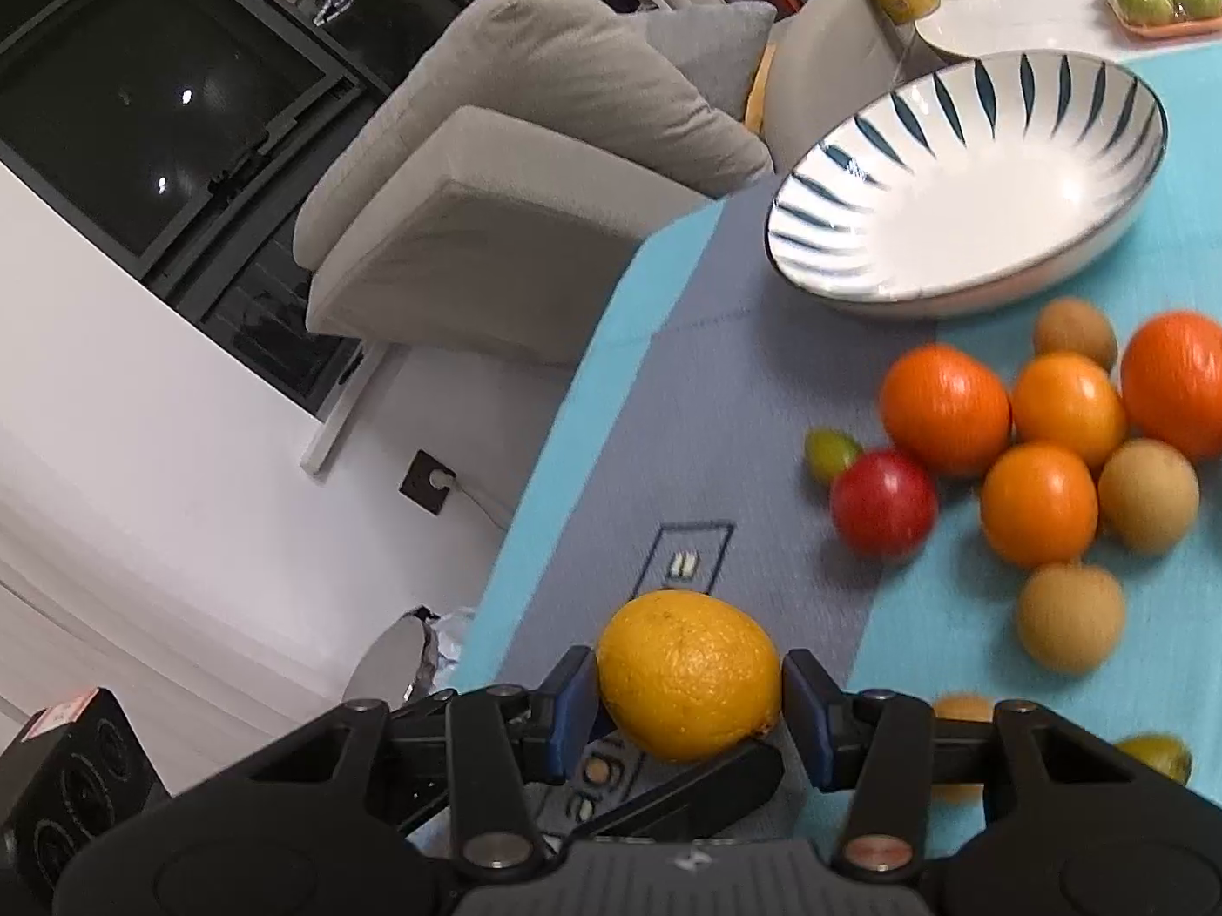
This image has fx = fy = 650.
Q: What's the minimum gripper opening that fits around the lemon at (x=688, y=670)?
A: It measures about 3.9 cm.
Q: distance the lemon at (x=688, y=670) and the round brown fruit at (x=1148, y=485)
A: It's about 11.3 cm.
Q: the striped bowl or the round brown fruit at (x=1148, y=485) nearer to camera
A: The round brown fruit is closest.
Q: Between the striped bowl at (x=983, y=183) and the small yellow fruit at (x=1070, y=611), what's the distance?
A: Approximately 20.8 cm.
